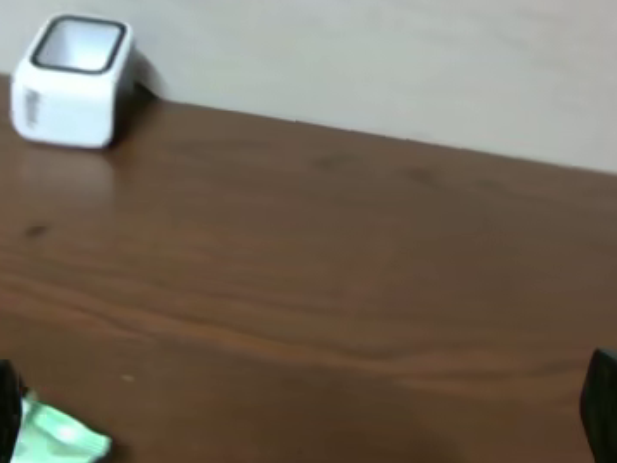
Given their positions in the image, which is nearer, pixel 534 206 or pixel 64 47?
pixel 64 47

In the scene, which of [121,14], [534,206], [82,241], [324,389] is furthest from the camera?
[121,14]

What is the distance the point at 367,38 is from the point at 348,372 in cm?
36.6

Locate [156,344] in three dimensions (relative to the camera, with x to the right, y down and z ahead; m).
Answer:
(-0.087, 0.064, 0.320)

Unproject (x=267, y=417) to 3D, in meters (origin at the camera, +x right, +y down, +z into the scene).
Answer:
(-0.022, 0.095, 0.292)

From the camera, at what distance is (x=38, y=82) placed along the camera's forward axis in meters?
0.466

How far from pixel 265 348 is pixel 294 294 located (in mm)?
52

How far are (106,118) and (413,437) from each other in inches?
14.11

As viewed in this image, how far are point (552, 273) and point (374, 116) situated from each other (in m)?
0.257

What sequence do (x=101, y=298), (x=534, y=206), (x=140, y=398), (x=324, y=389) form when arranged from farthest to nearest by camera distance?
(x=534, y=206) > (x=101, y=298) > (x=324, y=389) > (x=140, y=398)

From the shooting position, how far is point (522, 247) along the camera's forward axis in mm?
468

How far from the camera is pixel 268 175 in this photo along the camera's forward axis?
505 mm

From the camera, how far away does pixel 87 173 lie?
1.515 feet

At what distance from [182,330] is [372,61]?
36.6 cm

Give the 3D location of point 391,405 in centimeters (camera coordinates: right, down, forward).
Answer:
(4.5, 9.4, 31.1)

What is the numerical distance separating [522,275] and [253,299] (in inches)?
8.30

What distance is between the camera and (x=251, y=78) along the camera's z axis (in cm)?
59.4

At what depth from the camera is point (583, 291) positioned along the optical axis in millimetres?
429

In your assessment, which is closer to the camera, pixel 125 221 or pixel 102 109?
pixel 125 221

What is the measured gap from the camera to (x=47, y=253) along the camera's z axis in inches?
14.59

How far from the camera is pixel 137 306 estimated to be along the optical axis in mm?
342

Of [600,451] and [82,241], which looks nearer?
[600,451]

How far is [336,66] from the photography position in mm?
581
